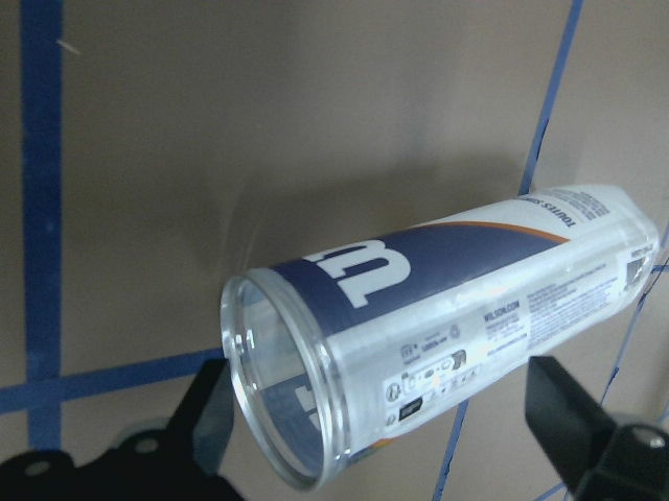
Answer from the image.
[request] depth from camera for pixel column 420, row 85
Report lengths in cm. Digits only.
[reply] 21.3
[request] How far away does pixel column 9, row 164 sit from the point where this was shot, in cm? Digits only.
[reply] 13.8
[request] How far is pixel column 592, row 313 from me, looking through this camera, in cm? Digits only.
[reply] 21.5
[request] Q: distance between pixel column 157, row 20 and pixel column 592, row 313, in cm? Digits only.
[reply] 20.4
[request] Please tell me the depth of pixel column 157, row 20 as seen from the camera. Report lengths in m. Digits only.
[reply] 0.147
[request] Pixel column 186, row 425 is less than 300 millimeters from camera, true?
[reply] yep
